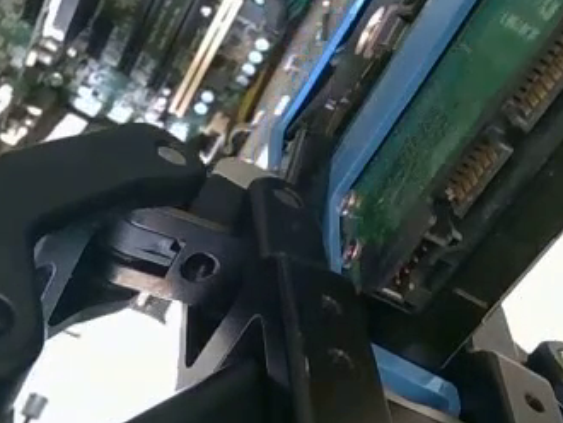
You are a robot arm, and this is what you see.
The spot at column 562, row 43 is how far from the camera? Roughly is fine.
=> ~9 centimetres
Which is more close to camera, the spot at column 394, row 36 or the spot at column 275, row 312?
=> the spot at column 275, row 312
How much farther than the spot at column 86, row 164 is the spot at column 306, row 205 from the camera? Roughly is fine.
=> ~2 centimetres
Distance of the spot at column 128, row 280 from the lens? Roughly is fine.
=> ~11 centimetres
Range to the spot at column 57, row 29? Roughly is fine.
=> ~37 centimetres
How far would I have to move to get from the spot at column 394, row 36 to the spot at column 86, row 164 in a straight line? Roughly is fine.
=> ~7 centimetres
